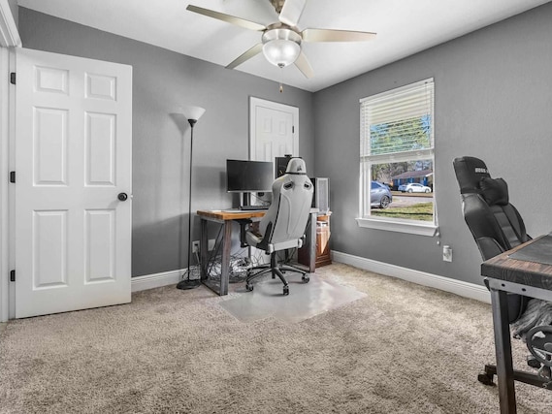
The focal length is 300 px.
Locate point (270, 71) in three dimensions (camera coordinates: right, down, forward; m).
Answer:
(-0.07, -1.61, 3.61)

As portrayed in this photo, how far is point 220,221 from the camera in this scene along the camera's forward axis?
9.34 ft

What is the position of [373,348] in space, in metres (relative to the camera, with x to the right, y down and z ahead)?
(0.60, 0.87, 1.85)

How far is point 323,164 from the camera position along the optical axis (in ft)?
13.9

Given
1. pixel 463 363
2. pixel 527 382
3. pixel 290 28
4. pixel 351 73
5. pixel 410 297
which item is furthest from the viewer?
pixel 351 73

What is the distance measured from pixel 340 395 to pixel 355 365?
0.92 ft

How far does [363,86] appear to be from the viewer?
3.65m

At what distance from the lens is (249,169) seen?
3.42 meters

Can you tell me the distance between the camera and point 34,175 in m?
2.34

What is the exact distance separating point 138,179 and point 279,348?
210 centimetres

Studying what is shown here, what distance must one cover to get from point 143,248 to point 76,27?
203cm

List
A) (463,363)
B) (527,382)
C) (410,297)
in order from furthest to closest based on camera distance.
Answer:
(410,297), (463,363), (527,382)

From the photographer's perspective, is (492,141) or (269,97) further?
(269,97)

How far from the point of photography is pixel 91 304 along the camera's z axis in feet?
8.30

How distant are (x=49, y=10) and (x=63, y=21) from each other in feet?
0.42

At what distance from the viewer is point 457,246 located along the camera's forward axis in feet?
9.23

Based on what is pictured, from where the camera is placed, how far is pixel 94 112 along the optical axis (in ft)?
8.24

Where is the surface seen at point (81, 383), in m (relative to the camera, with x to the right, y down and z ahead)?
(-0.97, 0.88, 1.55)

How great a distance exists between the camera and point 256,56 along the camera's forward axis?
3.24m

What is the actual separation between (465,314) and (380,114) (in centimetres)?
225

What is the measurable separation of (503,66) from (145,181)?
11.0 feet

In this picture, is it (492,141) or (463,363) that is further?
(492,141)
